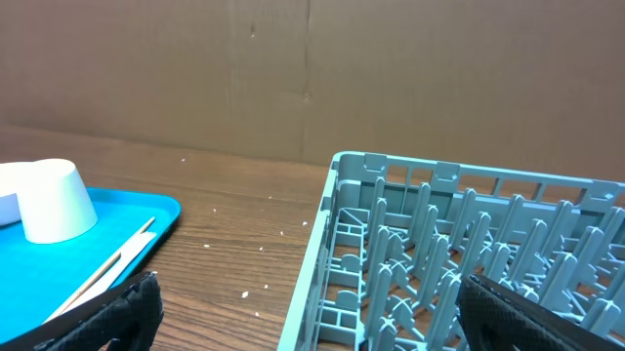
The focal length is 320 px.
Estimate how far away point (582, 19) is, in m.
0.47
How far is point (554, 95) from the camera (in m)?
0.51
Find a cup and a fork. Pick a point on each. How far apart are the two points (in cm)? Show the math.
Cup: pixel (53, 200), depth ≈ 36.8 cm
Fork: pixel (107, 263), depth ≈ 34.0 cm
Gap in the image plane ≈ 10.6 cm
Depth gap = 36.8 - 34.0 = 2.8 cm
Straight-line distance = sqrt(gap in the image plane^2 + depth gap^2) = sqrt(10.6^2 + 2.8^2) = 11.0 cm
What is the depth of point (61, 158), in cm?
60.8
